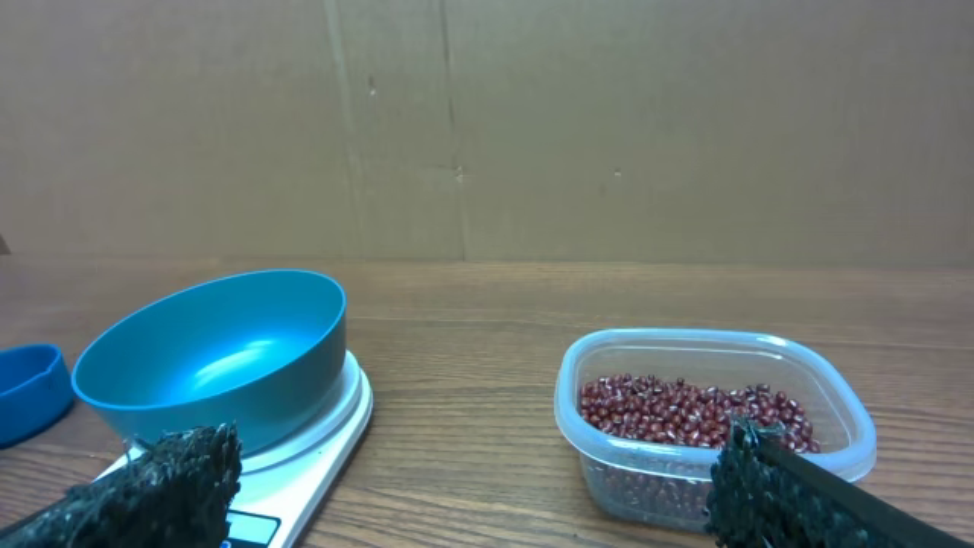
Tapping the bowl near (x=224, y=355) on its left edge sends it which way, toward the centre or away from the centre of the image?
toward the centre

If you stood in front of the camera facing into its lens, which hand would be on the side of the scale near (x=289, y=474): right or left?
right

